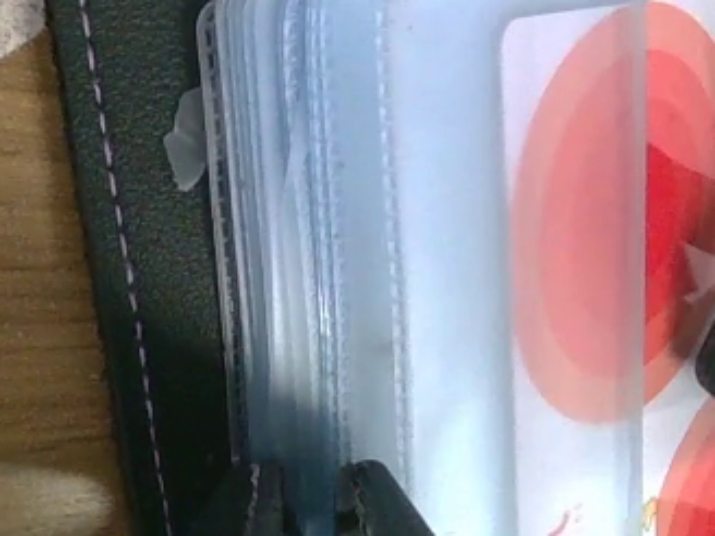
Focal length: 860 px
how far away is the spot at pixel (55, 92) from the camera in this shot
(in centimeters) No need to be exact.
approximately 8 centimeters
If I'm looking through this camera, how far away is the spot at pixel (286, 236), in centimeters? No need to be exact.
approximately 8 centimeters
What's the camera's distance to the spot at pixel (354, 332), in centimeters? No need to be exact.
approximately 9 centimeters
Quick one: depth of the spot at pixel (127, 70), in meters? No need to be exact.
approximately 0.08 meters
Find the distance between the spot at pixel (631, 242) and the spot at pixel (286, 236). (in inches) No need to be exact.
approximately 2 inches
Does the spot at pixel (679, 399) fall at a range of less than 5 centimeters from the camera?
no
